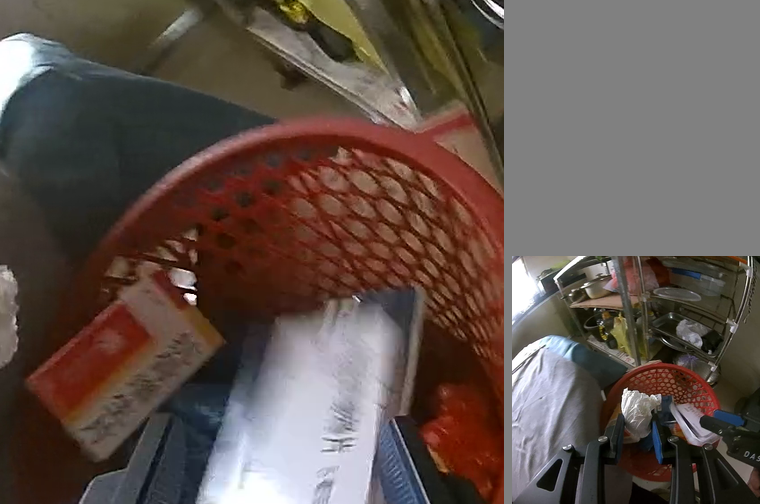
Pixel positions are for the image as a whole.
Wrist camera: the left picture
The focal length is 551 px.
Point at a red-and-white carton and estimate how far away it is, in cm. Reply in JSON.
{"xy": [124, 368], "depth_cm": 23.1}
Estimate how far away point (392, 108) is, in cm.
71.0
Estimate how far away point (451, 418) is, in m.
0.235
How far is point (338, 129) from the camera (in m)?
0.225
